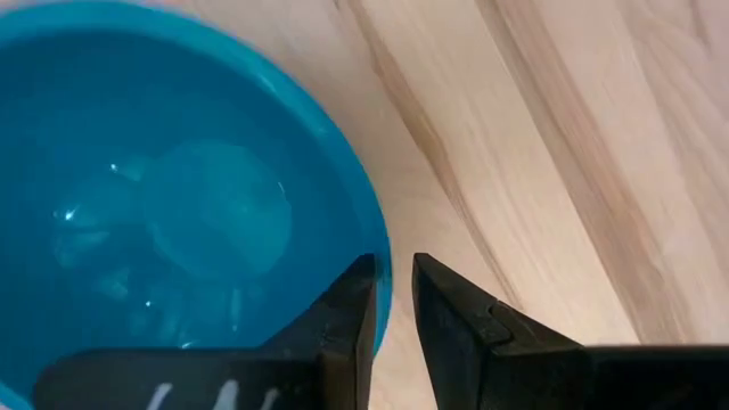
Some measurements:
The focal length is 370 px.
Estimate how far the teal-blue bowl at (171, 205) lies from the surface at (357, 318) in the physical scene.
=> Approx. 13.7 cm.
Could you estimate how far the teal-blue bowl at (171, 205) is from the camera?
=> Approx. 16.9 cm.
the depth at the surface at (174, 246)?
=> Approx. 17.4 cm.
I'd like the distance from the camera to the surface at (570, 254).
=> Approx. 17.5 cm.
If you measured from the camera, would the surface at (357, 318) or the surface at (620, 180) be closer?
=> The surface at (357, 318).
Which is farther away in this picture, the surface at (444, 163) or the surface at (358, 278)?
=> The surface at (444, 163).
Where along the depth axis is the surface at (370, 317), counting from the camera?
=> Approx. 7.6 cm.
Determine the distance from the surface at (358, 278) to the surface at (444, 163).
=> Approx. 9.3 cm.
